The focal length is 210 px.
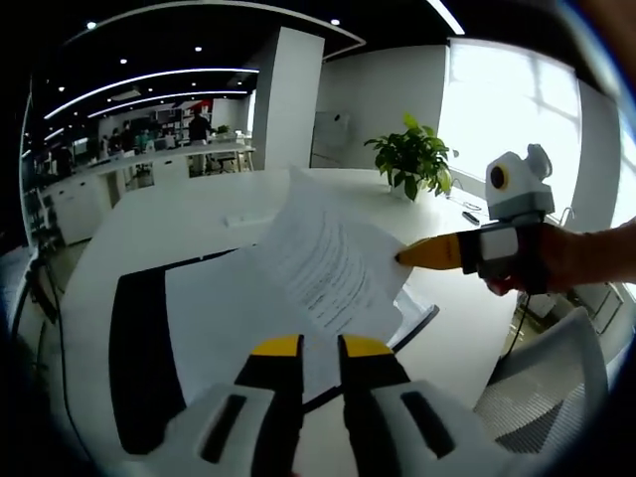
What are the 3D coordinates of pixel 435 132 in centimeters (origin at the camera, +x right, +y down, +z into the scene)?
(138.4, -127.8, 200.6)

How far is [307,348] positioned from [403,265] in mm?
151

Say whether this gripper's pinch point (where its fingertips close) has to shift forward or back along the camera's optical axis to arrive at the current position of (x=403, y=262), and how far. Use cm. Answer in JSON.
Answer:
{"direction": "forward", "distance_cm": 3.3}

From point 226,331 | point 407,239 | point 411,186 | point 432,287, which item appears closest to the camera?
point 226,331

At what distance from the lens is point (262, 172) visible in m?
1.02

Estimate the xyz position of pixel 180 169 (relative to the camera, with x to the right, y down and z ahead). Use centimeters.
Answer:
(-149.6, -74.3, 178.5)

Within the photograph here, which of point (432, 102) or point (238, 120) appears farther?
point (238, 120)

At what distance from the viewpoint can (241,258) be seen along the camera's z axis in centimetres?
35.8

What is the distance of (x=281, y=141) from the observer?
2673 millimetres

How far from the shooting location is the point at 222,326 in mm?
233

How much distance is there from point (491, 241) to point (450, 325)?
225 millimetres

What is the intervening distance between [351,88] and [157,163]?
9.810 ft

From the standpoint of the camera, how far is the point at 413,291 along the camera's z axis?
0.33 meters

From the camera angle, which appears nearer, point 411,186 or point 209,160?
point 411,186

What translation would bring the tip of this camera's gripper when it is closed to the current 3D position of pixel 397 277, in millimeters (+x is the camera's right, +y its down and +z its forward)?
(59, -27, 43)

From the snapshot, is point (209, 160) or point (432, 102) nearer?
point (432, 102)

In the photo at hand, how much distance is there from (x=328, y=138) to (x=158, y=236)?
3381 millimetres

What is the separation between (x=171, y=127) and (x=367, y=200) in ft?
16.32

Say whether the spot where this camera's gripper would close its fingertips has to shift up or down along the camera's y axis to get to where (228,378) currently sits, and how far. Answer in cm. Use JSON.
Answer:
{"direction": "down", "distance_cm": 9.2}

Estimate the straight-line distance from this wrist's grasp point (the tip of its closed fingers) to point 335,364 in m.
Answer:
0.12

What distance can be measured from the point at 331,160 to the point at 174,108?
12.638 feet

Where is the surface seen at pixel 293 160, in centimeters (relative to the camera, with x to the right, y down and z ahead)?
(-39.9, -116.8, 295.0)

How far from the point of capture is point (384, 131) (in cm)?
254.6

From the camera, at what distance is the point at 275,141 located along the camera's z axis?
8.578ft

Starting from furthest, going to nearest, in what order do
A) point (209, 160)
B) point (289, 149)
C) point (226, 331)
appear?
point (209, 160) > point (289, 149) > point (226, 331)

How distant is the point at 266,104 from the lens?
7.635ft

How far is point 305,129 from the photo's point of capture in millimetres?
2792
